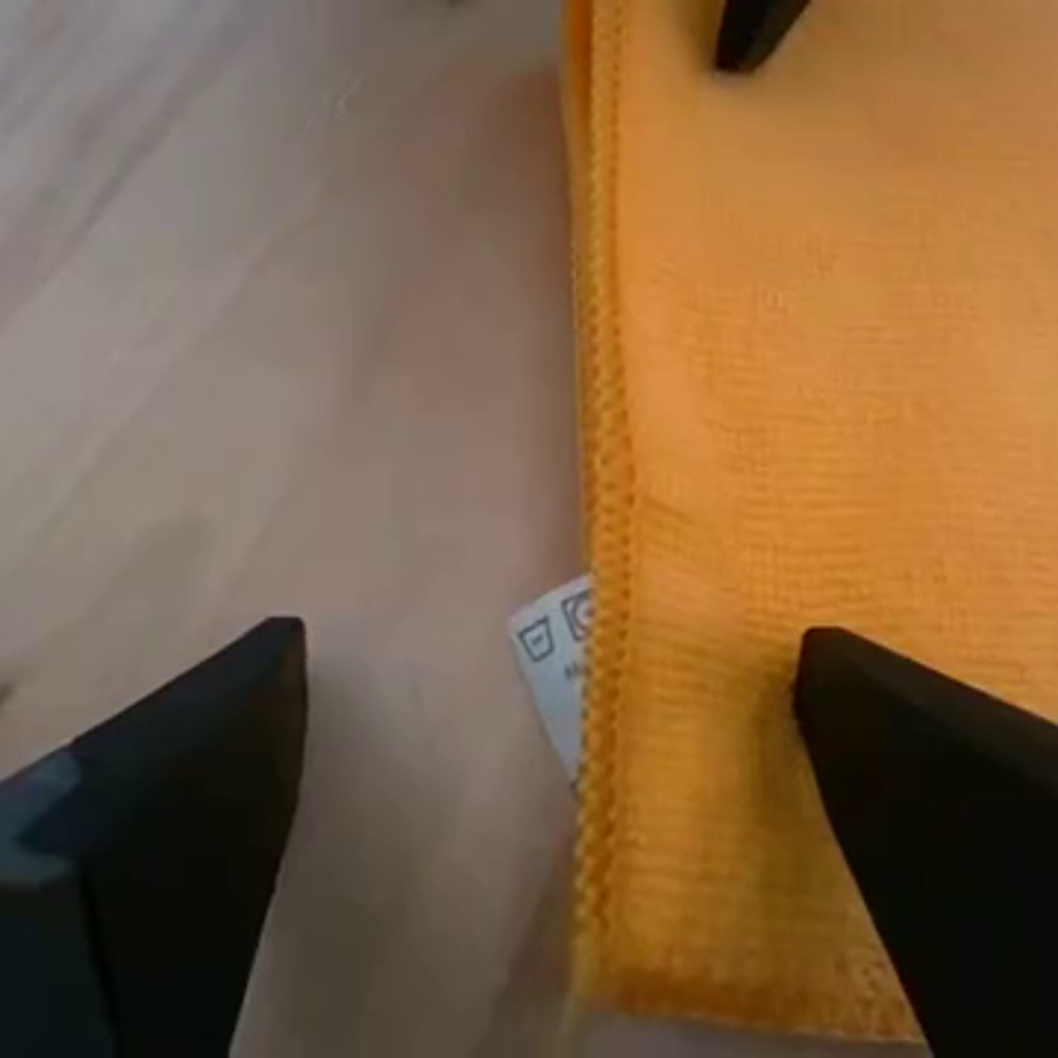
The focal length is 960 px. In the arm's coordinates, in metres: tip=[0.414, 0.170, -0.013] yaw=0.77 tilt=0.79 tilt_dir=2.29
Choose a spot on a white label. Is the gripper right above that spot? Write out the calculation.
White label: at (551, 662)
Spot straight below the gripper: (563, 692)
Error right in the image: about -0.001 m
Error up in the image: about 0.004 m
Image right, in the arm's axes = (cos(yaw), sin(yaw)) = (cos(0.77), sin(0.77)) = (0.718, 0.696)
Image up, in the arm's axes = (-sin(yaw), cos(yaw)) = (-0.696, 0.718)
Move = error right * image right + error up * image up = -0.001 * (0.718, 0.696) + 0.004 * (-0.696, 0.718) = (-0.004, 0.002) m
New position = tip + move = (0.414, 0.170) + (-0.004, 0.002) = (0.410, 0.172) m
Length of the move = sqrt((-0.004)^2 + 0.002^2) = 0.004 m
Lined up (within 0.02 m)? 0.004 < 0.02, so yes
